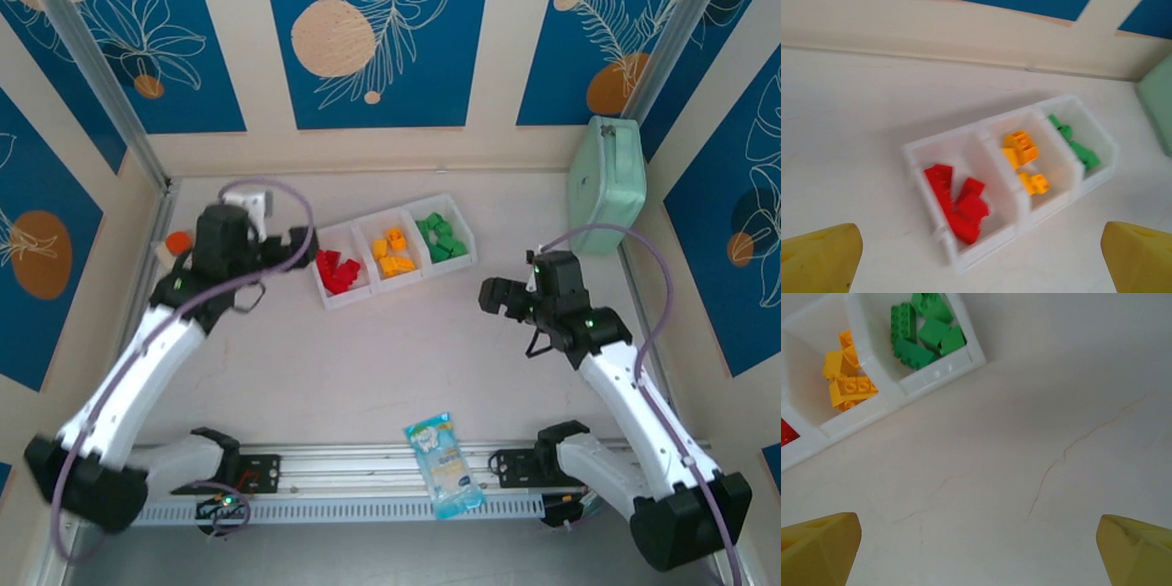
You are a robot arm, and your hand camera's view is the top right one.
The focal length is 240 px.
fingertips to the tray near <989, 247> along approach axis: 6.5 inches
gripper centering move for the tray near <989, 247>: 0.5 inches to the right, 7.6 inches down
